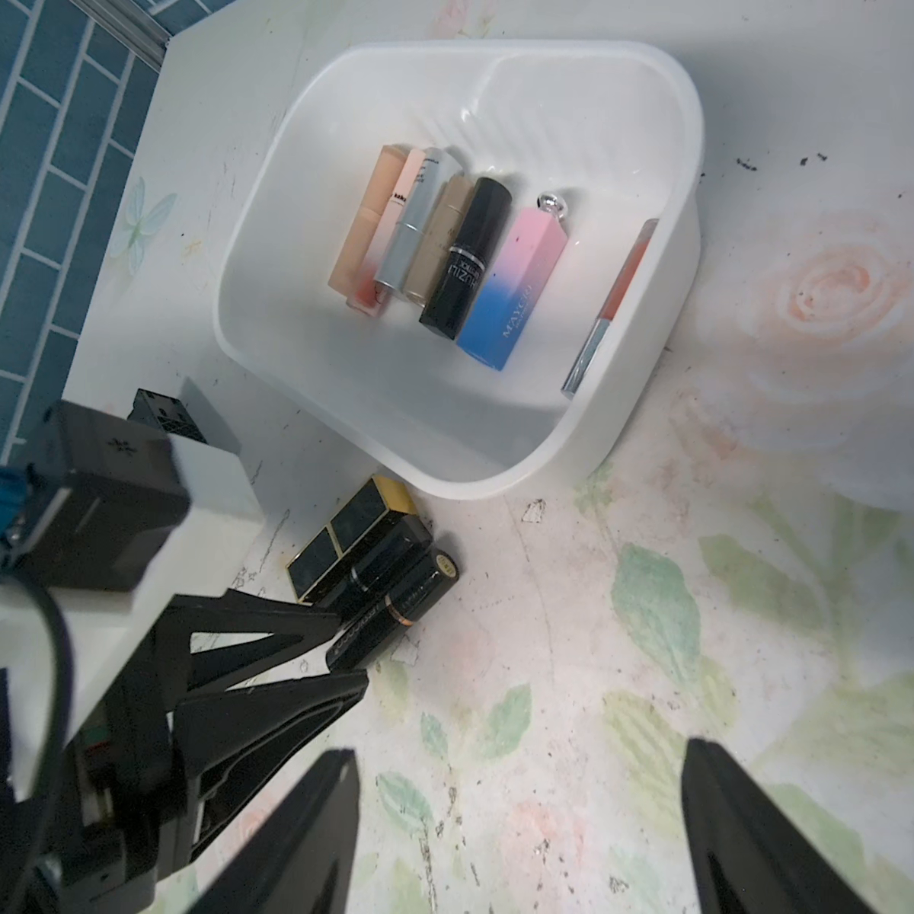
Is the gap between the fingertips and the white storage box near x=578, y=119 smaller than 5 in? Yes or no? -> no
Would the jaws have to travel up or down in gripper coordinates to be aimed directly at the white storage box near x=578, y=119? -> up
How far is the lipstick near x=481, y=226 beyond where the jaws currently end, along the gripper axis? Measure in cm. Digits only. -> 22.2
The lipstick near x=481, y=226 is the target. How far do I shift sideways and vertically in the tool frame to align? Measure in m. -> 0.015 left; 0.076 up
